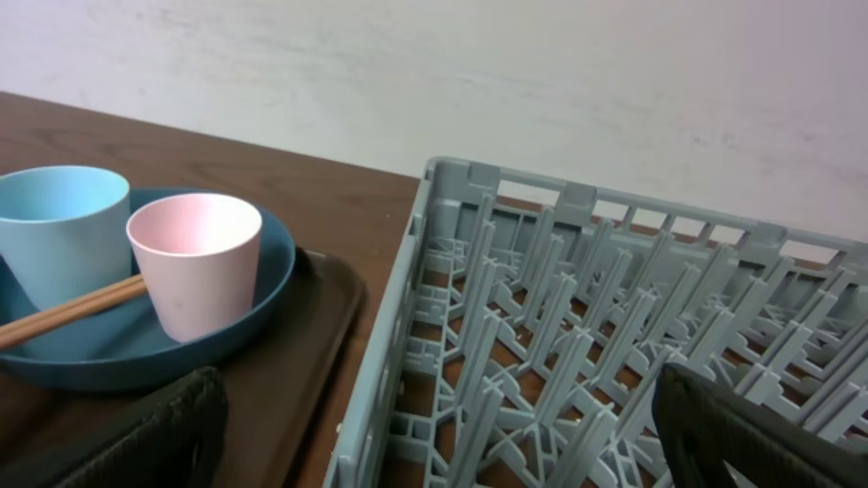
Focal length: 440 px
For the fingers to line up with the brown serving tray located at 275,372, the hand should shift 10.4 cm left.
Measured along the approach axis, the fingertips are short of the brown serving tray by 15.8 cm.
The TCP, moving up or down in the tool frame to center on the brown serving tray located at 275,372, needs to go 12.9 cm down.
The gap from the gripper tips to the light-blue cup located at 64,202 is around 32.9 cm.
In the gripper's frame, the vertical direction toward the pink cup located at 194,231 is down.
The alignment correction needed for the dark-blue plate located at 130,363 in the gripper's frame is 16.0 cm left and 8.4 cm down.
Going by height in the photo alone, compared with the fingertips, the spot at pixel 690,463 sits lower.
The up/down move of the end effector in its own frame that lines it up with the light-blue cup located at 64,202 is 2.8 cm down.
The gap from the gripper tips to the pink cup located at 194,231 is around 27.1 cm.
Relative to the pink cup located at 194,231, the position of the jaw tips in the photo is lower.
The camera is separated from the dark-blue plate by 23.2 cm.
